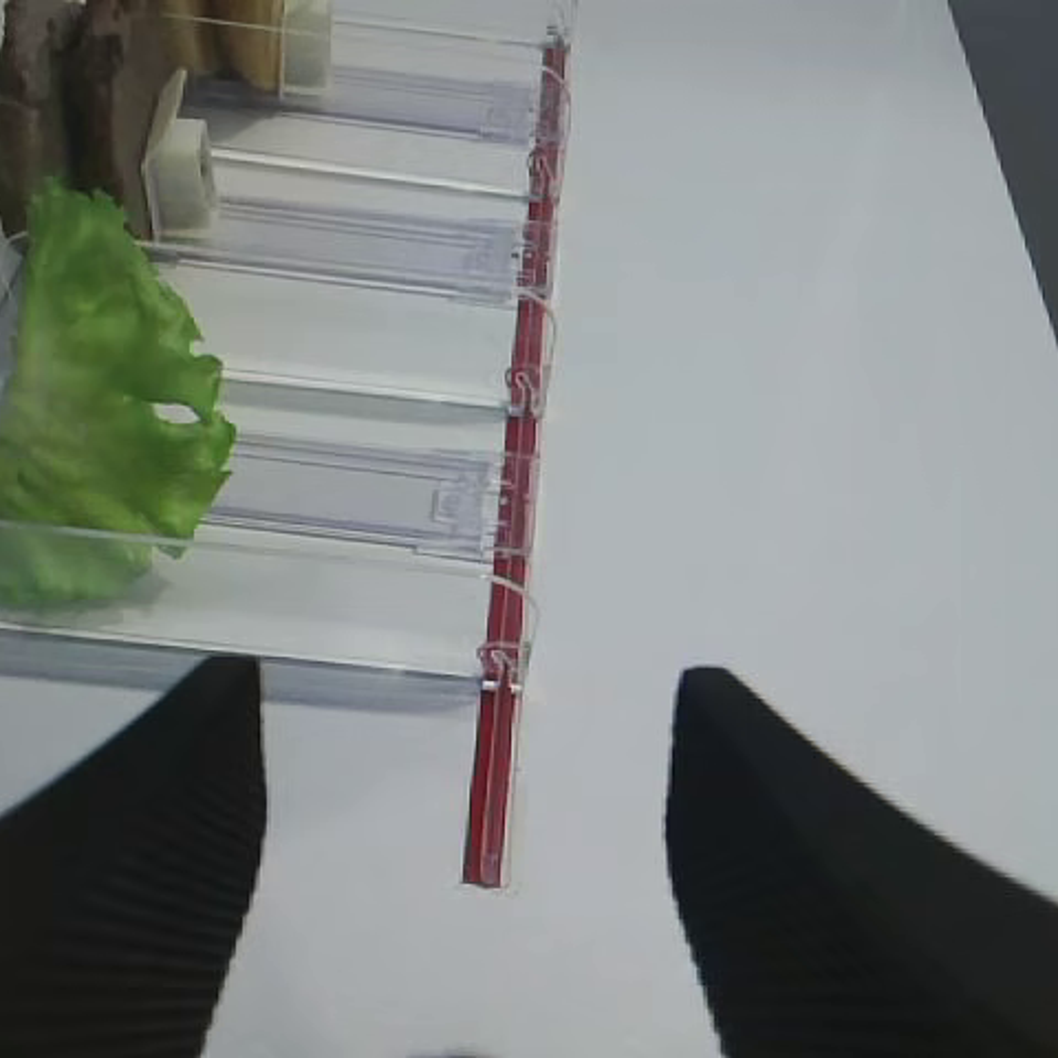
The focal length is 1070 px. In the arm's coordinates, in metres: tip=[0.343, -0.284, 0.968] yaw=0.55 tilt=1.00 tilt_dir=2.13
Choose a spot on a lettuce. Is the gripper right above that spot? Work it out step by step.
Lettuce: at (87, 457)
Spot straight below the gripper: (471, 1013)
Error right in the image ≈ -0.106 m
Error up in the image ≈ 0.127 m
Image right, in the arm's axes = (cos(yaw), sin(yaw)) = (cos(0.55), sin(0.55)) = (0.853, 0.523)
Image up, in the arm's axes = (-sin(yaw), cos(yaw)) = (-0.523, 0.853)
Move = error right * image right + error up * image up = -0.106 * (0.853, 0.523) + 0.127 * (-0.523, 0.853) = (-0.157, 0.053) m
Goal = tip + move = (0.343, -0.284) + (-0.157, 0.053) = (0.186, -0.231) m
Length of the move = sqrt((-0.157)^2 + 0.053^2) = 0.166 m
Lined up (within 0.02 m)? 0.166 >= 0.02, so no
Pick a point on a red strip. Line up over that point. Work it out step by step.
Red strip: at (492, 781)
Spot straight below the gripper: (471, 1013)
Error right in the image ≈ 0.005 m
Error up in the image ≈ 0.058 m
Image right, in the arm's axes = (cos(yaw), sin(yaw)) = (cos(0.55), sin(0.55)) = (0.853, 0.523)
Image up, in the arm's axes = (-sin(yaw), cos(yaw)) = (-0.523, 0.853)
Move = error right * image right + error up * image up = 0.005 * (0.853, 0.523) + 0.058 * (-0.523, 0.853) = (-0.026, 0.052) m
Goal = tip + move = (0.343, -0.284) + (-0.026, 0.052) = (0.317, -0.232) m
Length of the move = sqrt((-0.026)^2 + 0.052^2) = 0.058 m
Lined up before moving (within 0.02 m)? 0.058 >= 0.02, so no
